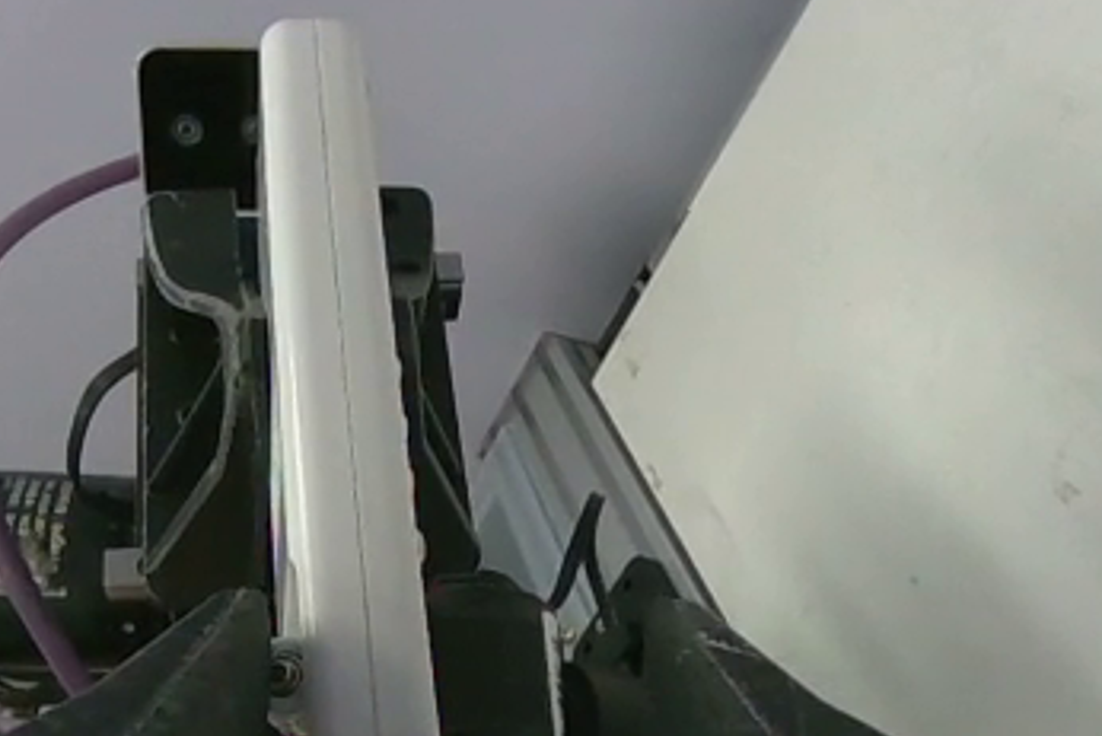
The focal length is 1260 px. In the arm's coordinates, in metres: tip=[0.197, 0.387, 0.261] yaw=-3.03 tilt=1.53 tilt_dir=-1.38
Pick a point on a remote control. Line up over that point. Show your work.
Remote control: pixel (342, 501)
Spot straight below the gripper: (453, 618)
Offset right in the image ≈ -0.001 m
Offset up in the image ≈ 0.013 m
Image right, in the arm's axes = (cos(yaw), sin(yaw)) = (cos(-3.03), sin(-3.03)) = (-0.994, -0.111)
Image up, in the arm's axes = (-sin(yaw), cos(yaw)) = (0.111, -0.994)
Move = offset right × image right + offset up × image up = -0.001 × (-0.994, -0.111) + 0.013 × (0.111, -0.994) = (0.002, -0.013) m
New position = tip + move = (0.197, 0.387) + (0.002, -0.013) = (0.199, 0.374) m
Length of the move = √(0.002² + (-0.013)²) = 0.013 m
Already lined up (within 0.02 m)? 0.013 < 0.02, so yes
